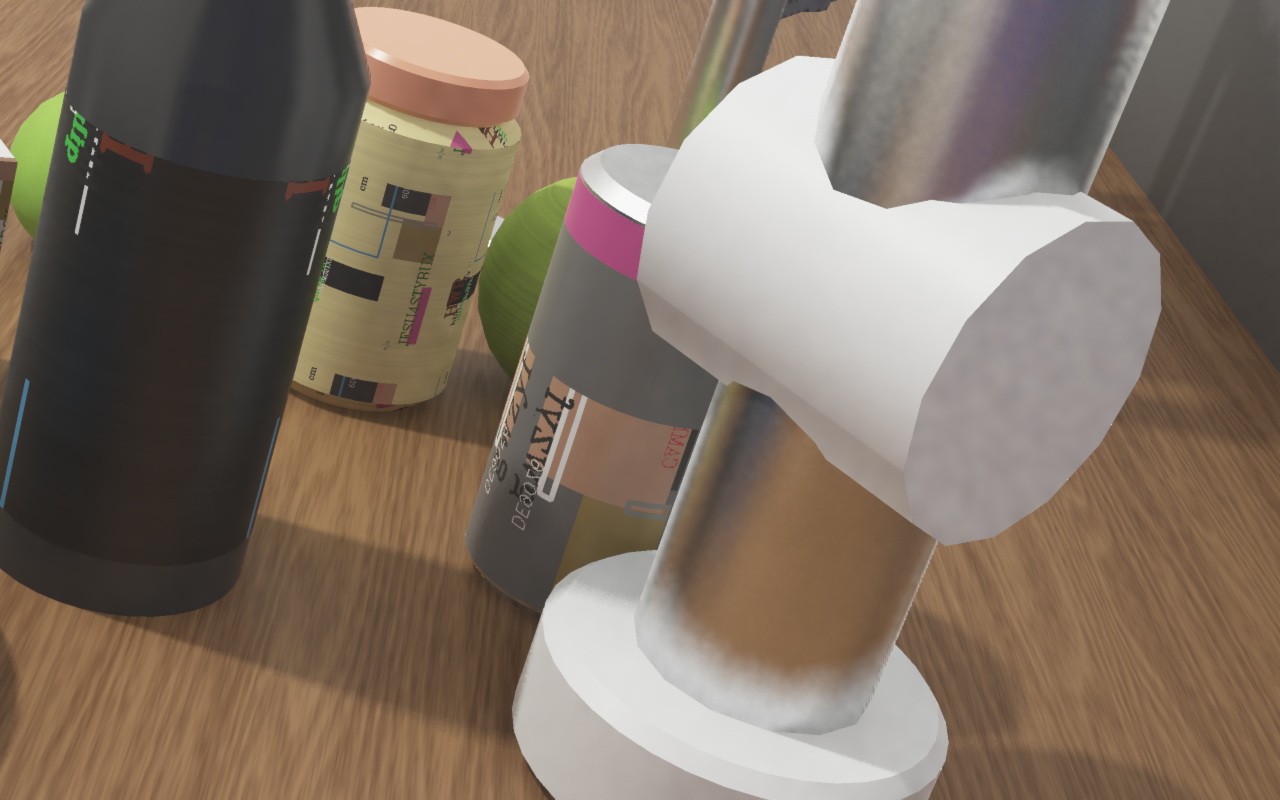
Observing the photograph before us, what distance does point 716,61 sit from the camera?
0.718 metres

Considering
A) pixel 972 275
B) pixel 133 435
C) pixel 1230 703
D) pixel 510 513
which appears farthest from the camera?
pixel 1230 703

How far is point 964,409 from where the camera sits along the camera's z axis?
1.392 feet

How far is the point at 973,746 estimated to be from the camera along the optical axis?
1.874 ft

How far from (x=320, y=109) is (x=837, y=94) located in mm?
115

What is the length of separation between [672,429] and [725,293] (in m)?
0.088

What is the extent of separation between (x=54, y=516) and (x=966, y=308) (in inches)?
8.87

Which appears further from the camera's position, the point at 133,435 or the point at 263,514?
the point at 263,514

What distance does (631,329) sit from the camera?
52.1cm

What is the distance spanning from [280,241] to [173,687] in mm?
108

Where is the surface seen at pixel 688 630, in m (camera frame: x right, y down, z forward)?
(0.011, 0.054, 0.477)

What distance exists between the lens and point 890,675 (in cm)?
51.9

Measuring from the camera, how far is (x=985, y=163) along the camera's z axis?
421 millimetres

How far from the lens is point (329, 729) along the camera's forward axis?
1.593 feet

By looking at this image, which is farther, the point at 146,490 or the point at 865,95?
the point at 146,490

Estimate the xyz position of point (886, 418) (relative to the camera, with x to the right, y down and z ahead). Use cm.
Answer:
(5.1, 0.4, 42.1)

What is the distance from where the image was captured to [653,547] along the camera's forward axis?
549 millimetres
